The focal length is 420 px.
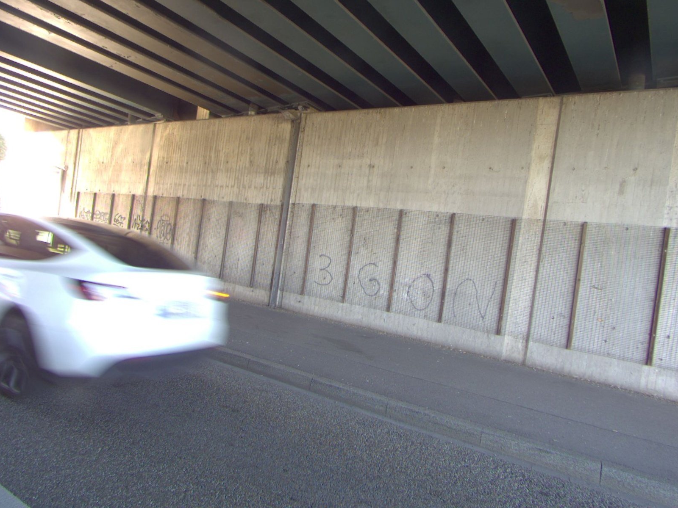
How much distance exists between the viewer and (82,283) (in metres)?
3.40

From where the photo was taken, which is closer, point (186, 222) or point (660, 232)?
point (660, 232)

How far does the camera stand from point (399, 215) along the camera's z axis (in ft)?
27.9

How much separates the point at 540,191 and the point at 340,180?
3984 mm

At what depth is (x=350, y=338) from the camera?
7.49m

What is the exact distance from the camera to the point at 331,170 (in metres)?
9.38

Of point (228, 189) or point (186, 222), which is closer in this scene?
point (228, 189)

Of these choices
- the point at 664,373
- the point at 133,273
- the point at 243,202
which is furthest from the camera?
the point at 243,202

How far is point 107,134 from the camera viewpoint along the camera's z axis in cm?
1389

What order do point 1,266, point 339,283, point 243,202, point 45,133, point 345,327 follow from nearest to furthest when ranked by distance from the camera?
point 1,266, point 345,327, point 339,283, point 243,202, point 45,133

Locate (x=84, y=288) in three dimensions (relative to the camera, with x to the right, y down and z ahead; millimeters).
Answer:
(-2073, 274, 3351)

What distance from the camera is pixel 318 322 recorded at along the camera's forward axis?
8629 millimetres

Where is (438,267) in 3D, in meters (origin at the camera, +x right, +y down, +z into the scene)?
(1.91, 0.25, 8.03)

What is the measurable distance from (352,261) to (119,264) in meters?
5.81

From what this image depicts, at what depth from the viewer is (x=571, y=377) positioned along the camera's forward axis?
677 centimetres

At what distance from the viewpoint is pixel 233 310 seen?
4.41m

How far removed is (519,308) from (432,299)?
1.53 m

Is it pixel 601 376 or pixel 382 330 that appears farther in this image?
pixel 382 330

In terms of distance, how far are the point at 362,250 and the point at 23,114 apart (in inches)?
617

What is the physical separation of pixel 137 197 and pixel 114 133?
8.51 ft

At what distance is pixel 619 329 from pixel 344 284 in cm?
488

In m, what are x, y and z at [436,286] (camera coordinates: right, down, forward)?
(1.85, 0.60, 7.98)

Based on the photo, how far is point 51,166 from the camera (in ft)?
51.2
